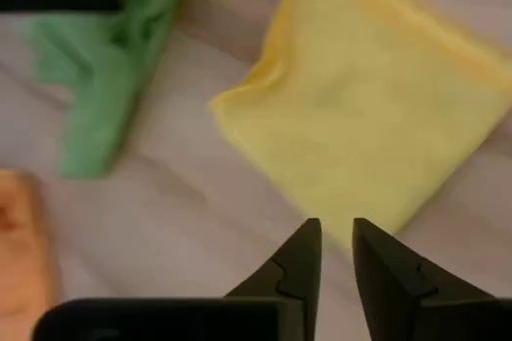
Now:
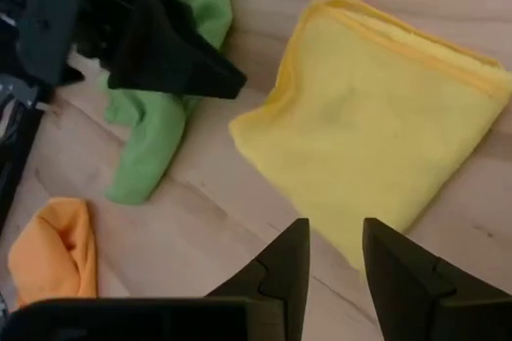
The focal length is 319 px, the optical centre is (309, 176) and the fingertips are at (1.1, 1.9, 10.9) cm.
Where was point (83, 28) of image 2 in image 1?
out of view
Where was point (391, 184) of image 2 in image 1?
[392, 177]
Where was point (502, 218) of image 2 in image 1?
[501, 214]
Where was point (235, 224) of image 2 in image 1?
[211, 206]
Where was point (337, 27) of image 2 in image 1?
out of view
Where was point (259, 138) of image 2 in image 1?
[245, 119]
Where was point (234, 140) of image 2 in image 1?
[216, 118]
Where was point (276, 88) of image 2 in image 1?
[263, 61]
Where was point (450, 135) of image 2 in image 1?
[458, 131]
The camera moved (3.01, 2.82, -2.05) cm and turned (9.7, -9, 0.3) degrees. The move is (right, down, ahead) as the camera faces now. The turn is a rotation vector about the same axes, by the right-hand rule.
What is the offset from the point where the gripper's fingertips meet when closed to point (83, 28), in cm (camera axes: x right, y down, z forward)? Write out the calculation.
Same point in image 1: out of view, so can't triangulate
Depth ~ 16.6 cm
Right of the camera ~ -11.9 cm
Down from the camera ~ -7.8 cm
Offset = (right, down, depth) - fingertips = (-11.9, -7.8, 16.6) - (1.1, 1.9, 10.9) = (-13.0, -9.7, 5.7) cm
Is that point where the fingertips would close? no
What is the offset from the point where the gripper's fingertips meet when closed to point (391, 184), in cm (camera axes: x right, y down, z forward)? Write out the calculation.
Same point in image 1: (392, 177)
Lens distortion: small
Without the rotation = (392, 177) rotated by (-9.7, 9, -0.3) degrees = (450, 233)
Disparity in x = 450 - 391 = 59 px
Pixels from centre = 450 - 309 = 141 px
Depth = (focal length * move right - pixels from centre * move ahead) / disparity = (319 * 3.01 - 141 * (-2.05)) / 59 = (960.19 - (-289.05)) / 59 = 1249.24 / 59 = 21.2 cm
Right of the camera = (x - centre x) * depth / focal length = (391 - 309) * 21.2 / 319 = 5.4 cm
Down from the camera = (y - centre y) * depth / focal length = (184 - 176) * 21.2 / 319 = 0.5 cm
Offset = (right, down, depth) - fingertips = (5.4, 0.5, 21.2) - (1.1, 1.9, 10.9) = (4.3, -1.4, 10.3) cm
Is that point where the fingertips would close? no
